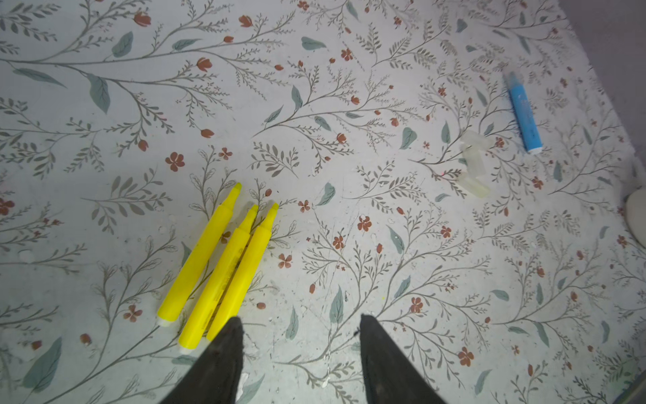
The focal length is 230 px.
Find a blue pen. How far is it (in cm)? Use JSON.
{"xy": [532, 142], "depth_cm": 31.1}
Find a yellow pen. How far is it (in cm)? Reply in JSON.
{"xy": [178, 295], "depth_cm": 17.5}
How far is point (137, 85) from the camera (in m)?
0.211
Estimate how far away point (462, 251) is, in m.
0.258
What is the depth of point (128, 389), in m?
0.166
